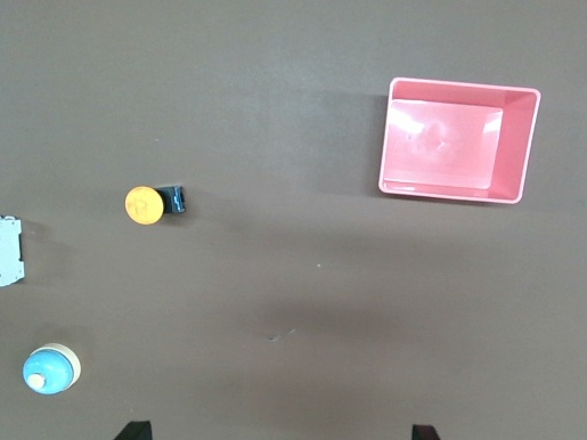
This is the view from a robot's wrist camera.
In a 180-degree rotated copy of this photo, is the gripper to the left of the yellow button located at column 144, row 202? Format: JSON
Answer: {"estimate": "yes"}
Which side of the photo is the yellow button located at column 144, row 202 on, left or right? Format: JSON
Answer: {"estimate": "left"}
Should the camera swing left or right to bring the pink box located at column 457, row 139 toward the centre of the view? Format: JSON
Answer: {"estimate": "right"}
